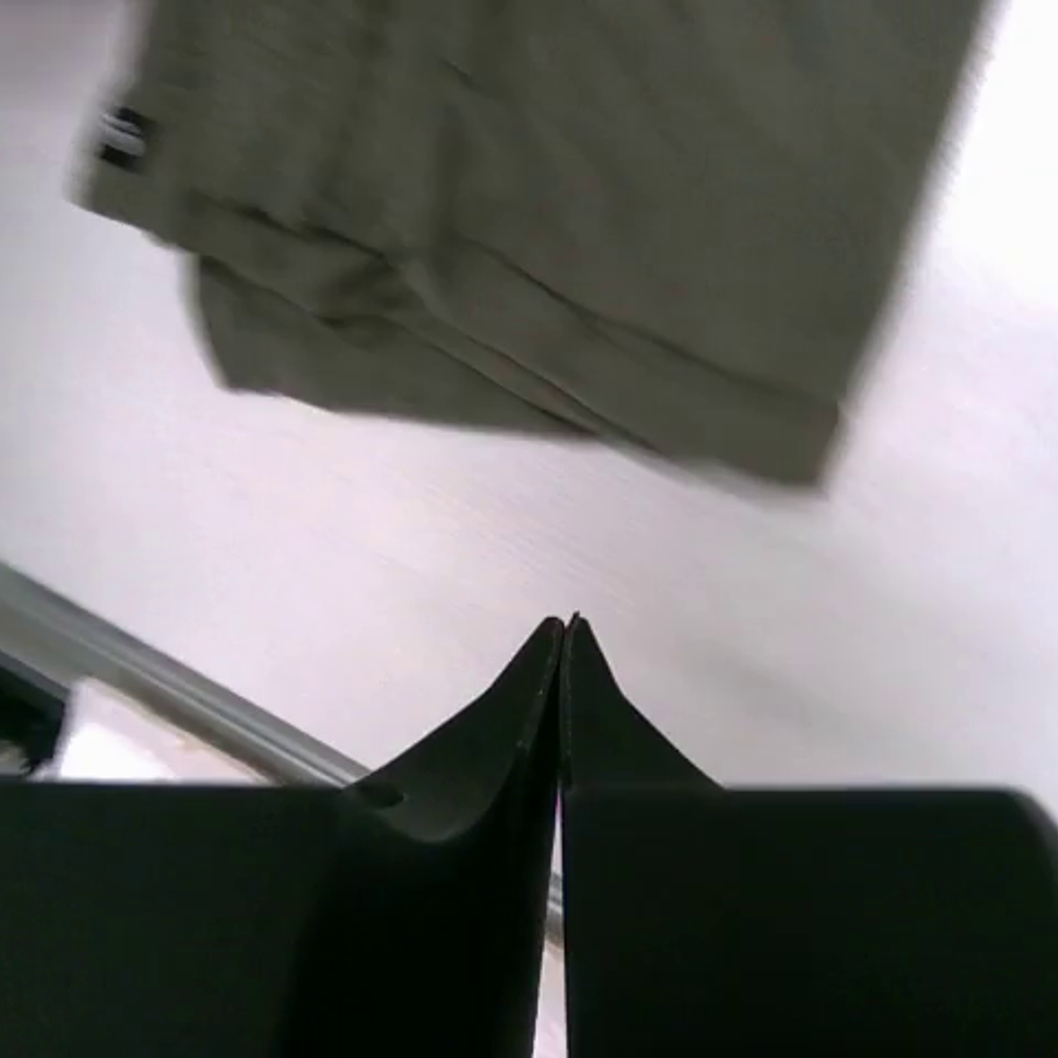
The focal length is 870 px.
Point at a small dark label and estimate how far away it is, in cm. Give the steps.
Pixel: (126, 131)
Endpoints: (123, 168), (127, 108)
Span in pixels = sqrt((127 - 123)**2 + (168 - 108)**2) = 60 px
Physical span ~ 1.7 cm
Distance = focal length * physical span / span in pixels = 870 * 1.7 / 60 = 24.6 cm
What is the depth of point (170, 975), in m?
0.030
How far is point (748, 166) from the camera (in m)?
0.213
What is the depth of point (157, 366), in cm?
34.1
